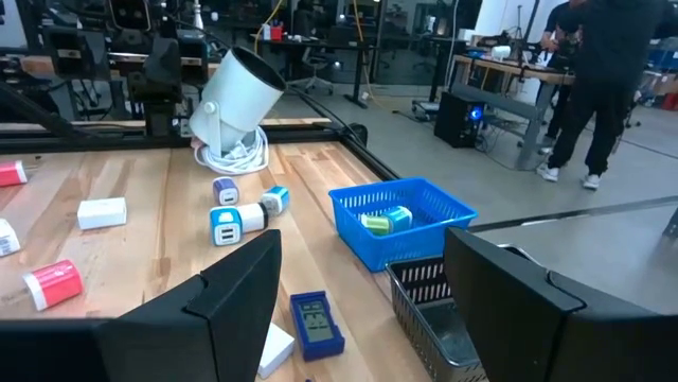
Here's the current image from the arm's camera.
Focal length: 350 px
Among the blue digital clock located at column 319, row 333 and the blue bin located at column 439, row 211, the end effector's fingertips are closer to the blue digital clock.
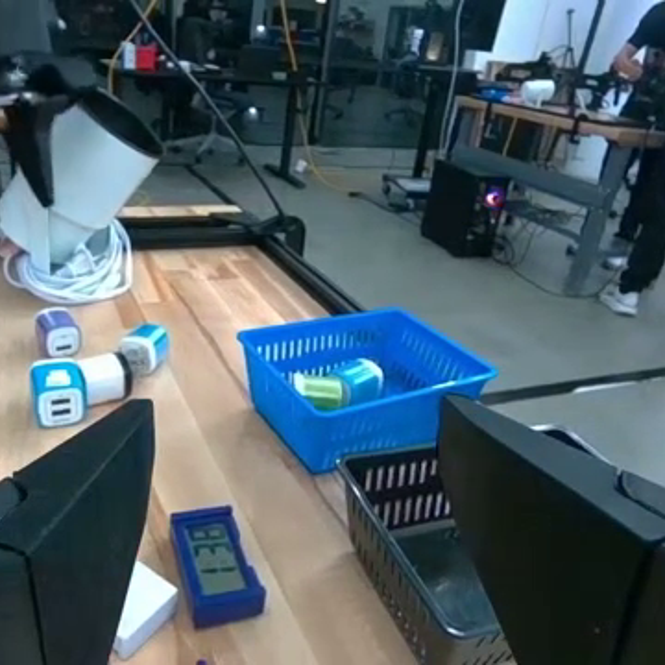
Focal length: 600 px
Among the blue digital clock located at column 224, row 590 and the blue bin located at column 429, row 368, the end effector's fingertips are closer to the blue digital clock.
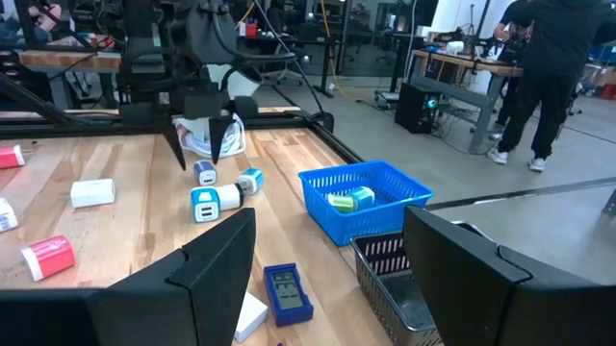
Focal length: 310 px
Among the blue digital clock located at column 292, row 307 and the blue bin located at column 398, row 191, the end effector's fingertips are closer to the blue digital clock.
